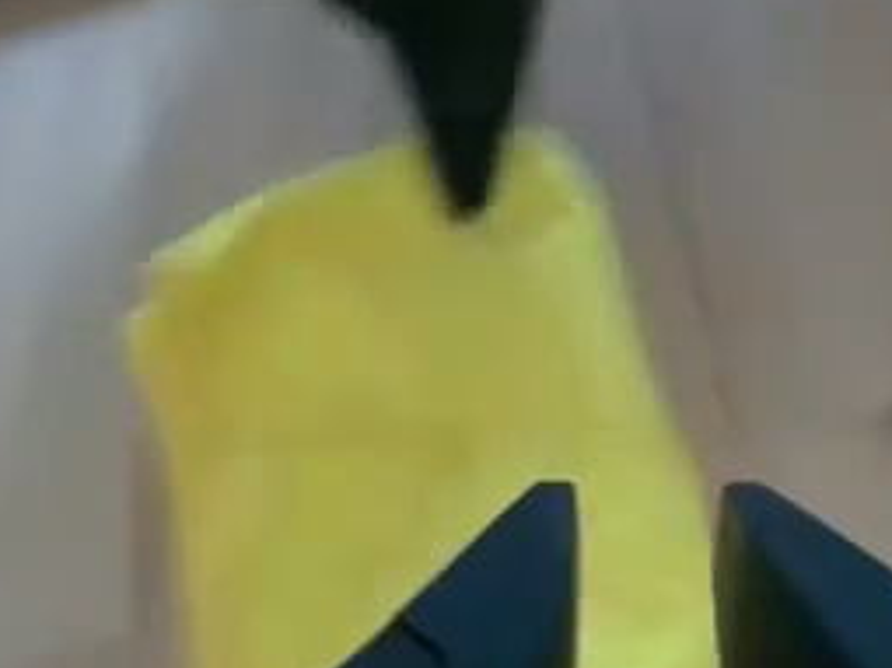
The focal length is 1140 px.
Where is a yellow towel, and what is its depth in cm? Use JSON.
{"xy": [390, 368], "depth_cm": 35.8}
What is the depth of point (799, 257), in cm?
34.0
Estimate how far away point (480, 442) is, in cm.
34.0
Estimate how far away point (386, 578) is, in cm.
32.8
